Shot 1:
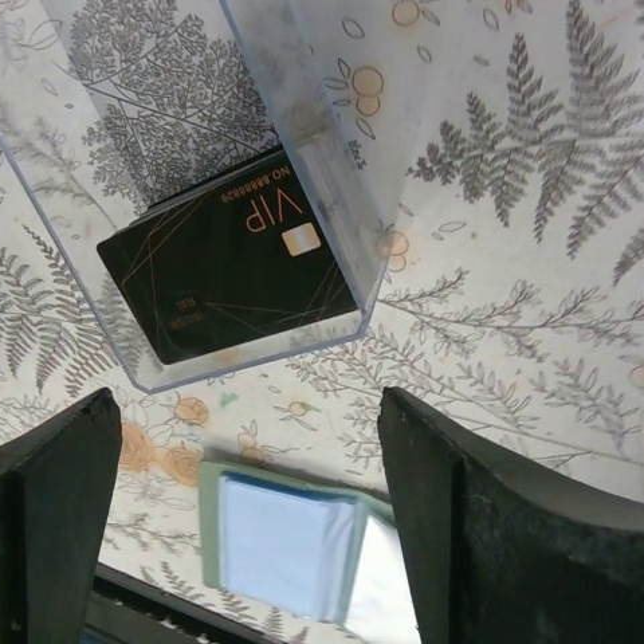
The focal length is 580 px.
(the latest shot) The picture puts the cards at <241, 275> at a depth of 198 millimeters.
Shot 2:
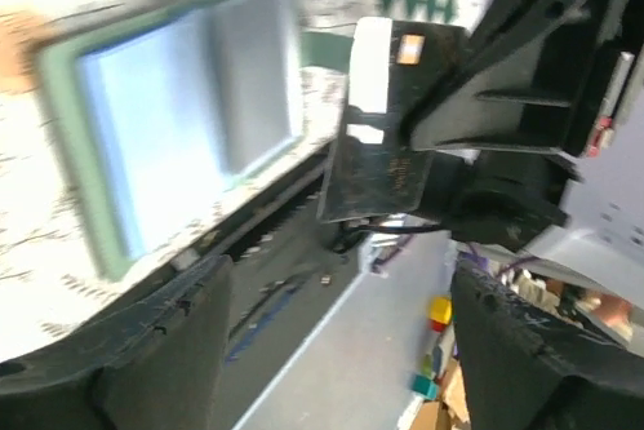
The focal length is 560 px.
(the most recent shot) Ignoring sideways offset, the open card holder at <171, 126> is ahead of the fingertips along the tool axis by 100 millimeters.
